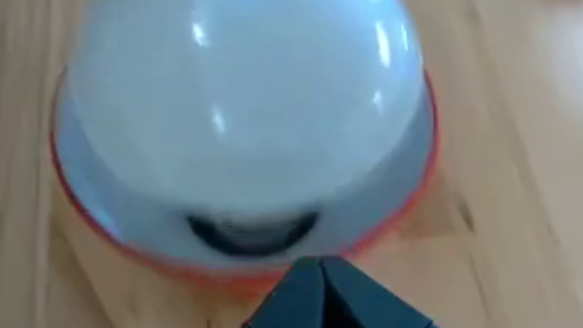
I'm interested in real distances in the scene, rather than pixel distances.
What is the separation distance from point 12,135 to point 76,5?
0.328 feet

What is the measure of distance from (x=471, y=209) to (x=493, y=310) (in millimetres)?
59

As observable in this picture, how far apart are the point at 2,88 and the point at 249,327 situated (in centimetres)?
30.5

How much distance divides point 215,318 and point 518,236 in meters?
0.176

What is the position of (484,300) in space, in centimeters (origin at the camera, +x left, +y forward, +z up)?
(-10.4, 29.2, -7.3)

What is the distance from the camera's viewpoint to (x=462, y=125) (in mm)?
343

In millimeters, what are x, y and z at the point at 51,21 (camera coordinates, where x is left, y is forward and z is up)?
(153, 348, 90)

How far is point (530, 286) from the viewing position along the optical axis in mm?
298

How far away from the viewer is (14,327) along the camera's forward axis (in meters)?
0.260

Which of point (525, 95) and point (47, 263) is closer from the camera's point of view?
point (47, 263)

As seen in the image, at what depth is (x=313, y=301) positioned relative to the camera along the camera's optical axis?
0.273ft

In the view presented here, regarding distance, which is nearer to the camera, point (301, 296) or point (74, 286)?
point (301, 296)

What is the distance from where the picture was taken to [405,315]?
0.256ft

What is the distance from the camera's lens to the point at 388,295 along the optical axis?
8.7 centimetres

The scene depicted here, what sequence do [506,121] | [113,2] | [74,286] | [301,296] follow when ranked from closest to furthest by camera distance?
[301,296] < [113,2] < [74,286] < [506,121]

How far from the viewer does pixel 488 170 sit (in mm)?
330

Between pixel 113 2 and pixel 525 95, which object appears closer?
pixel 113 2

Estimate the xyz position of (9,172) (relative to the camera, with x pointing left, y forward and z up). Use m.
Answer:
(0.156, 0.298, -0.005)

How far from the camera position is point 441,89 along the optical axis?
35.4 centimetres

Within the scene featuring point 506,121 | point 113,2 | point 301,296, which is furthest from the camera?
point 506,121

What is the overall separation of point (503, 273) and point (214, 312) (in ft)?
0.522

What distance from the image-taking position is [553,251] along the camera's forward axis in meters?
0.310

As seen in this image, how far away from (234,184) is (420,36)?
27.0cm
